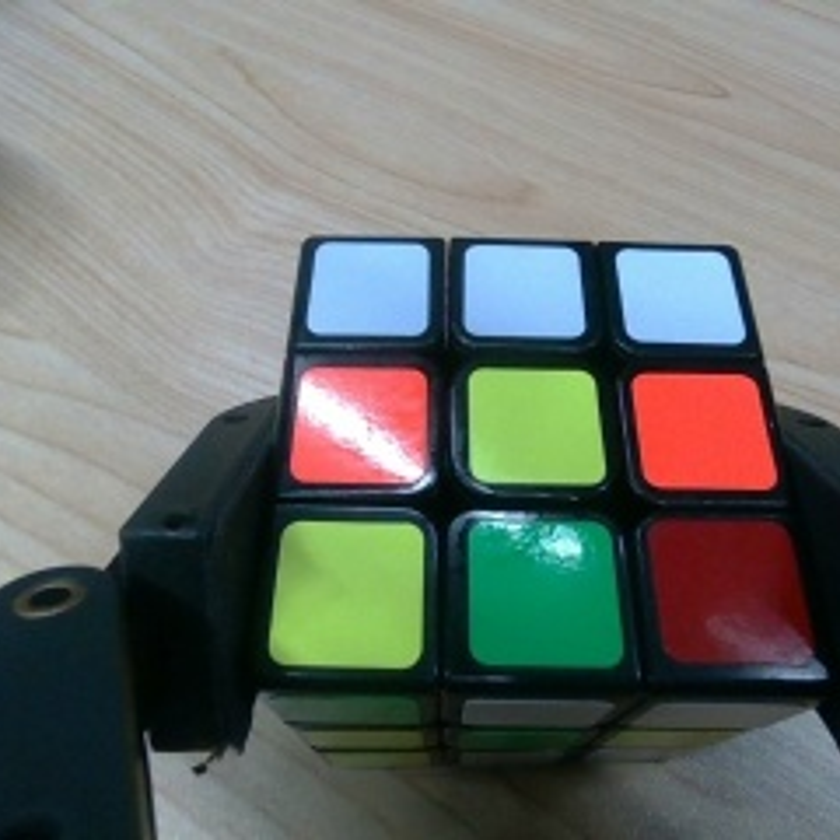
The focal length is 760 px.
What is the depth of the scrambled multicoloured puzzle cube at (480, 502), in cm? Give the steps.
Physical size ≈ 4.8 cm
Edge pixels: (278, 502), (789, 502)
Size in pixels = 789 - 278 = 511 px
Distance = focal length · physical size / size in pixels = 760 · 4.8 / 511 = 7.1 cm
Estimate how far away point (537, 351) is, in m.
0.078
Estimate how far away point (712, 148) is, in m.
0.188
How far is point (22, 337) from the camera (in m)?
0.156
